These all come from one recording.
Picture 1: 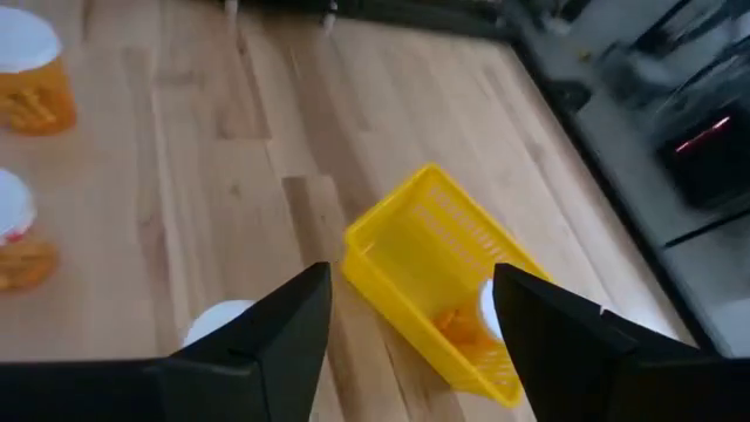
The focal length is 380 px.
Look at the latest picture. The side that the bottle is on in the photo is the left.
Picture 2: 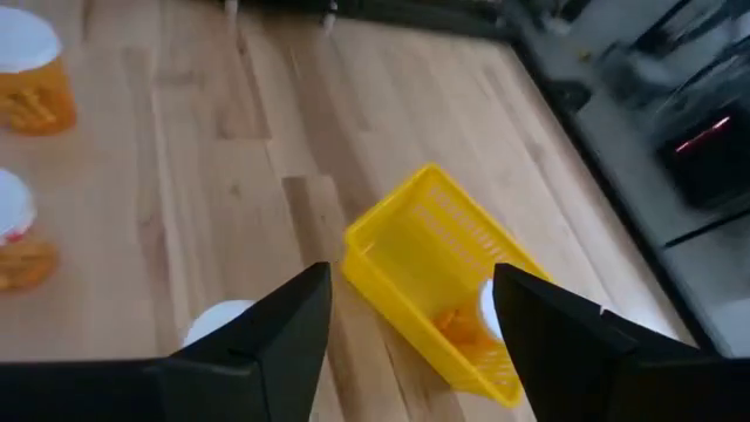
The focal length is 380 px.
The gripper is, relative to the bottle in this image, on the right.
